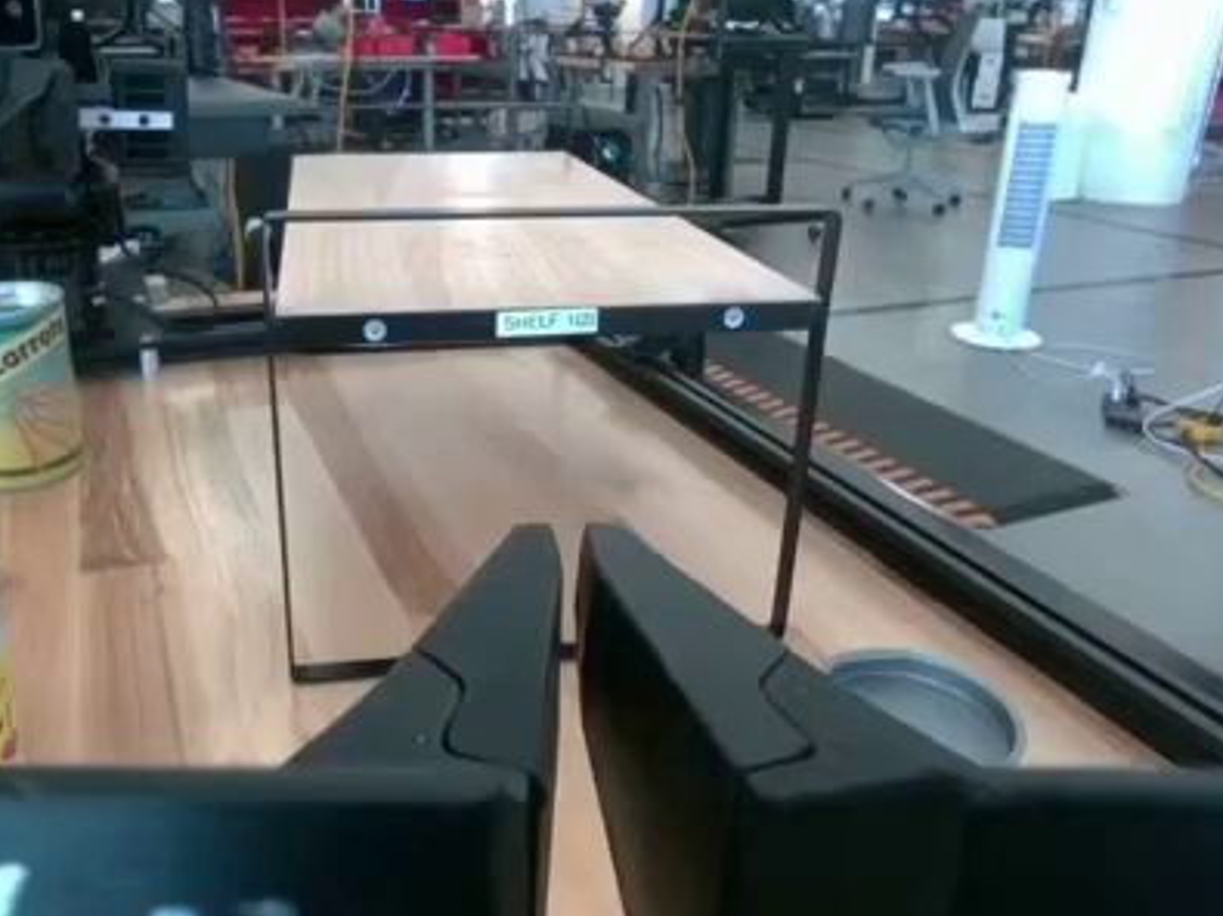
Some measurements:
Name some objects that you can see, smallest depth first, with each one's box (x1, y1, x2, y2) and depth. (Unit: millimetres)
- wooden shelf: [276, 155, 817, 344], 385 mm
- white tower fan: [951, 71, 1071, 350], 2904 mm
- office chair: [842, 12, 975, 217], 4538 mm

